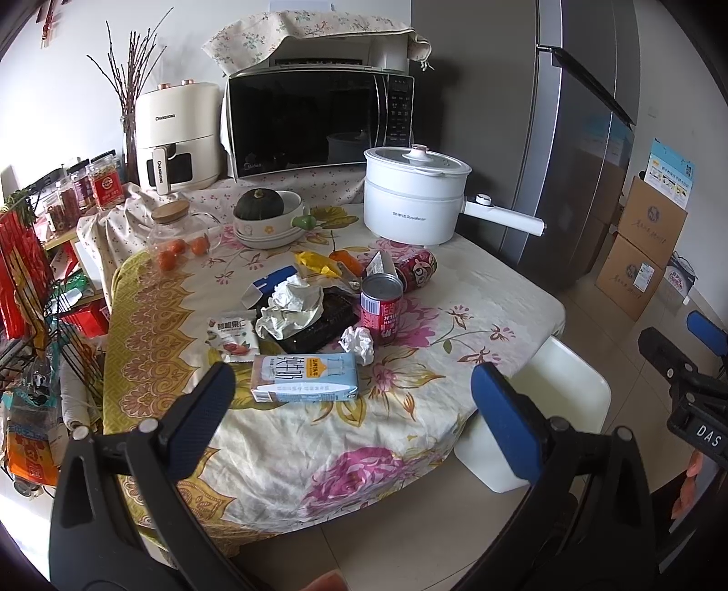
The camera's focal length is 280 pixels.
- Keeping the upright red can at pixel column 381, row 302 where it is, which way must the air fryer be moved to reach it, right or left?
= right
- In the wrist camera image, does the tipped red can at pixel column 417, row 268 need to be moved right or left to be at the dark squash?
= left
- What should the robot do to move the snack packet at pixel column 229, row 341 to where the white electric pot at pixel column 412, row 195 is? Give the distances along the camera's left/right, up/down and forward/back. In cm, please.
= right 28.1, up 24.8 and forward 14.8
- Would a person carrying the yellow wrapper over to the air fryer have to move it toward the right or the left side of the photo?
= left
